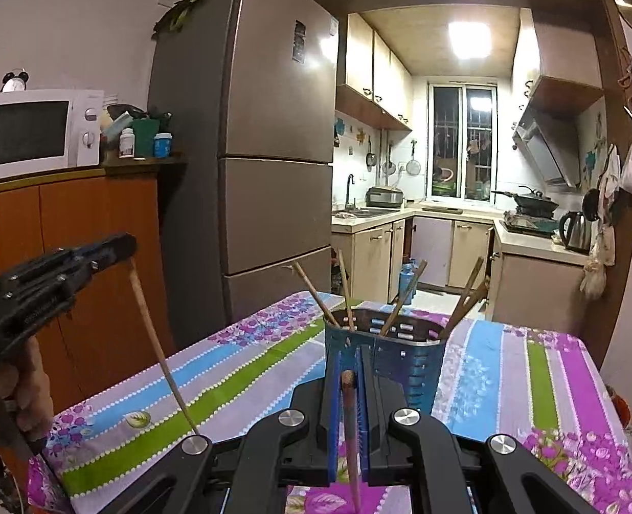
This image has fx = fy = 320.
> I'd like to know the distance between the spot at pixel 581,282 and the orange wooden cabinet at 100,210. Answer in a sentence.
The distance is about 1.948 meters.
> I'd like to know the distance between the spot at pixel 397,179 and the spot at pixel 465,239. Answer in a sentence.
The distance is about 1.081 meters.
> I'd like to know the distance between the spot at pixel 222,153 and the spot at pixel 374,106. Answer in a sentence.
The distance is about 1.799 meters.
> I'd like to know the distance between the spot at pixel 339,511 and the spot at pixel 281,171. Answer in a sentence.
The distance is about 0.961 meters.
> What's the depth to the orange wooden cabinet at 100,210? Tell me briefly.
Somewhere near 0.752 meters.
